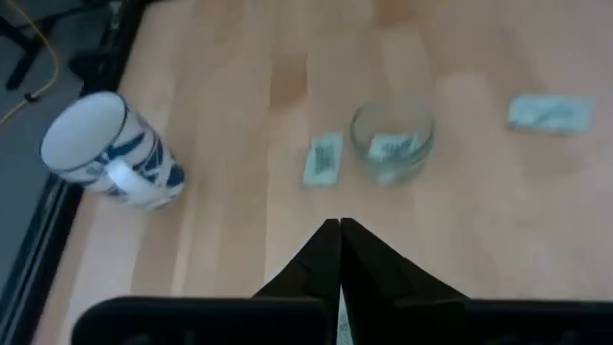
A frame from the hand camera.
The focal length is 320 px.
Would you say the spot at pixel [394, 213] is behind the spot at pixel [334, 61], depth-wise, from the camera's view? no
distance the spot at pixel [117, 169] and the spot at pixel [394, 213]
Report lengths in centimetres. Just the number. 23.7
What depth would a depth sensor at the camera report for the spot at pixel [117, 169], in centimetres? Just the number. 26.6
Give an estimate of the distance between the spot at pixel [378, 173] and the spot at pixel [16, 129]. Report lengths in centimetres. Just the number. 263.0
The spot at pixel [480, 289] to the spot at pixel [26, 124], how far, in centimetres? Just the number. 269.2
